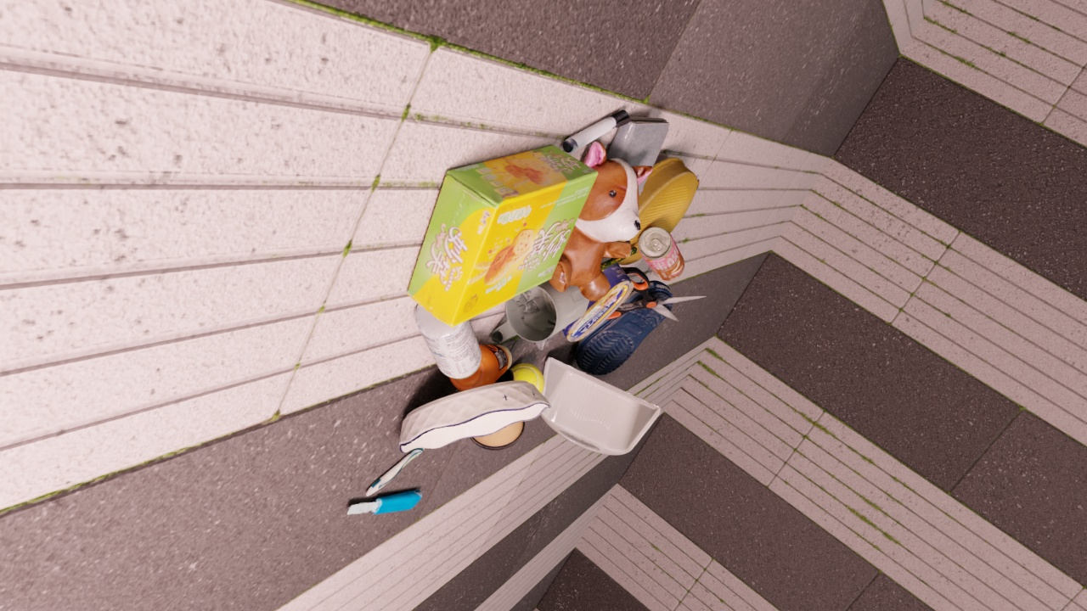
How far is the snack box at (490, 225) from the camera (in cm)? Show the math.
Edges: (532, 149), (453, 326)
Actual size across the line of sight ~ 21.5 cm
Size in the image = sqrt((532 - 453)**2 + (326 - 149)**2) = 194 px
Focal length ~ 780 px
Distance = focal length * actual size / size in the image = 780 * 21.5 / 194 = 86.4 cm
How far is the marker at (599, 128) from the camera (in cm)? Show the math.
Edges: (562, 149), (628, 112)
Actual size across the line of sight ~ 9.3 cm
Size in the image = sqrt((628 - 562)**2 + (149 - 112)**2) = 76 px
Distance = focal length * actual size / size in the image = 780 * 9.3 / 76 = 95.4 cm
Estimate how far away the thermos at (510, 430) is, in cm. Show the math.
Edges: (511, 370), (478, 446)
Actual size across the line of sight ~ 12.5 cm
Size in the image = sqrt((511 - 478)**2 + (446 - 370)**2) = 83 px
Distance = focal length * actual size / size in the image = 780 * 12.5 / 83 = 117.5 cm
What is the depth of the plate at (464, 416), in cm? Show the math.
Edges: (399, 438), (546, 399)
Actual size across the line of sight ~ 20.3 cm
Size in the image = sqrt((546 - 399)**2 + (438 - 399)**2) = 152 px
Distance = focal length * actual size / size in the image = 780 * 20.3 / 152 = 104.2 cm
